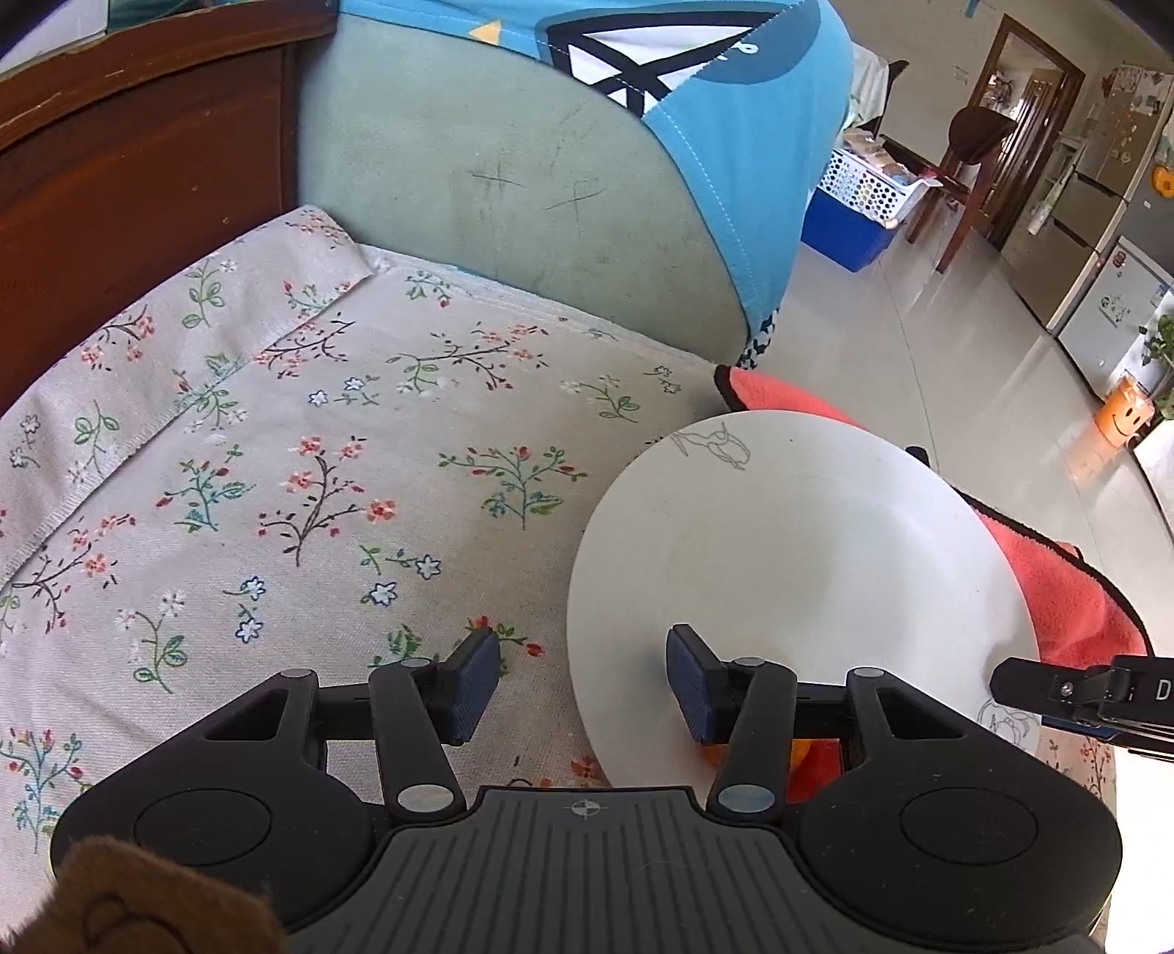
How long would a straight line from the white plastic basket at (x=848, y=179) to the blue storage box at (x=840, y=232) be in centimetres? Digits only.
18
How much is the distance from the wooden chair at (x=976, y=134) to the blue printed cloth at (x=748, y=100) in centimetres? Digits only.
238
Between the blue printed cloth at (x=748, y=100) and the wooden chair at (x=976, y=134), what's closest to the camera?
blue printed cloth
